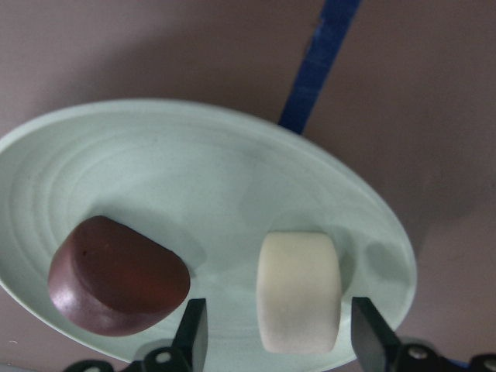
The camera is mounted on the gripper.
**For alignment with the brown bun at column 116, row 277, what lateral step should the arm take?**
0.070 m left, approximately.

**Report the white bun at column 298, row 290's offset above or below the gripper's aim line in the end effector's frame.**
Nudge it 0.017 m up.

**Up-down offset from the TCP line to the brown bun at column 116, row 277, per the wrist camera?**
0.019 m up relative to the gripper axis.

